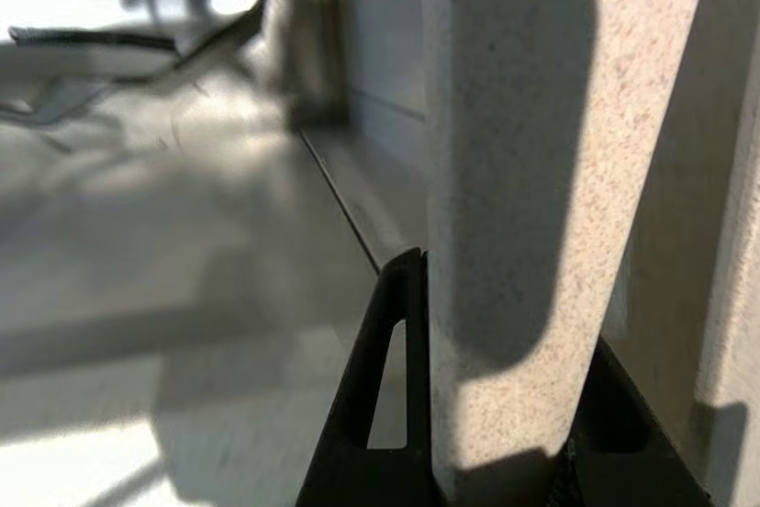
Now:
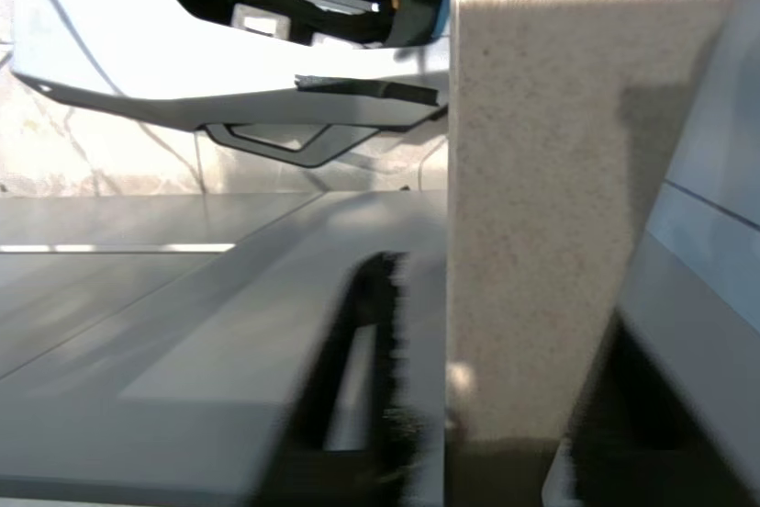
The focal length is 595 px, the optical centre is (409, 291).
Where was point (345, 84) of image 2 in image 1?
[72, 36]
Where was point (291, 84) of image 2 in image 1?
[5, 37]
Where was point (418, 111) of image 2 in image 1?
[158, 60]
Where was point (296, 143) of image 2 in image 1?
[25, 105]
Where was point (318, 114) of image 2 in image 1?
[44, 67]
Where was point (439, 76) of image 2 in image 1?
[174, 25]
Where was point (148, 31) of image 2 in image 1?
out of view
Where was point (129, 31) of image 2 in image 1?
out of view
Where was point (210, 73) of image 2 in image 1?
out of view
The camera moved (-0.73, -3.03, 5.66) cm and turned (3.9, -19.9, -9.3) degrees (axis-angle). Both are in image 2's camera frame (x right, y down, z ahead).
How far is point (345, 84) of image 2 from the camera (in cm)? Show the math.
In image 1: (72, 36)
Lens distortion: small
Corrected for the turn = (72, 36) rotated by (-3.9, 19.9, 9.3) degrees = (347, 78)
Shift in y = 78 - 84 = -6 px, too small to triangulate
Depth by eye: about 61.0 cm
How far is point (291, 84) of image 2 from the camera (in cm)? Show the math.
In image 1: (5, 37)
Lens distortion: small
Corrected for the turn = (5, 37) rotated by (-3.9, 19.9, 9.3) degrees = (297, 78)
Shift in x = 297 - 291 = 6 px, too small to triangulate
Depth by eye: about 61.1 cm
